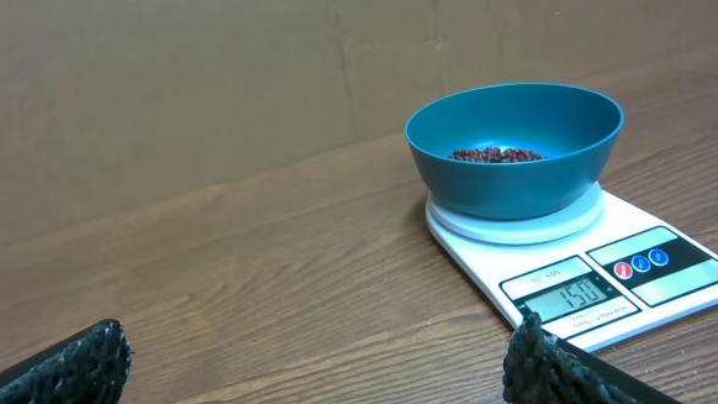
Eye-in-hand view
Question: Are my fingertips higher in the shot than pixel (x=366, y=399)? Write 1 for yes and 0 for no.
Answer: 1.

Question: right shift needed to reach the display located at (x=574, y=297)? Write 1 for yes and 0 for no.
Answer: 1

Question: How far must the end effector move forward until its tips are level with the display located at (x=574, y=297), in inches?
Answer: 5.7 inches.

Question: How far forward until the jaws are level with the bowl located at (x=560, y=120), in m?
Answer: 0.296 metres.

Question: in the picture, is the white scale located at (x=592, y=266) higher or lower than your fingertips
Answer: Higher.

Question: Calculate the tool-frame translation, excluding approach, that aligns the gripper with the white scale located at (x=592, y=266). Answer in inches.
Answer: Right: 7.6 inches / down: 3.8 inches.

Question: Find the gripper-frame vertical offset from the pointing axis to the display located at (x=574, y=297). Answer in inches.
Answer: Down: 4.2 inches.

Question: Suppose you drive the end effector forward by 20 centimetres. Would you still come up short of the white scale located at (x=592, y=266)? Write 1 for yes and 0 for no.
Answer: 0

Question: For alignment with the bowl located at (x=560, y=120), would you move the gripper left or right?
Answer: Right.

